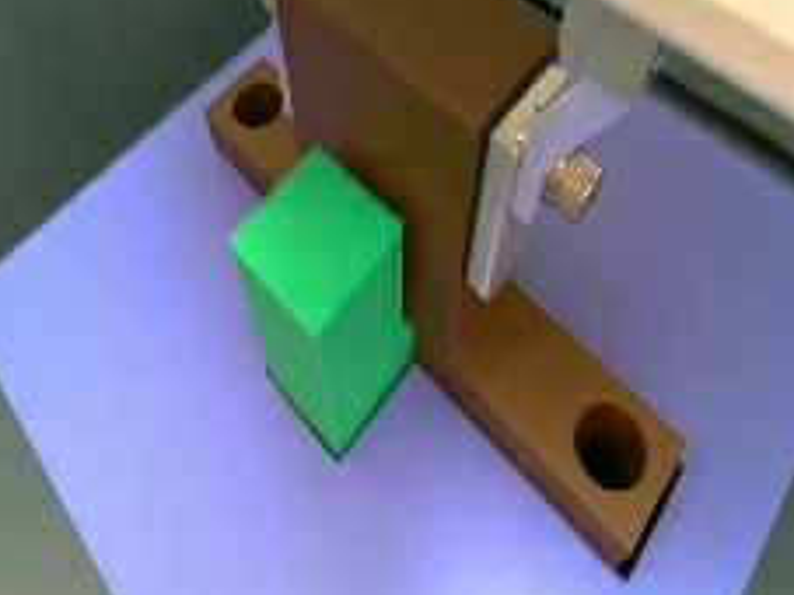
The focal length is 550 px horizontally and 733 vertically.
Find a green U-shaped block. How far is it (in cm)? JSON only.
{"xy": [320, 260], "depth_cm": 12.8}
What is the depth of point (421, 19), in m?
0.115
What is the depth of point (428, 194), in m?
0.123
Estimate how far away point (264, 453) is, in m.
0.165
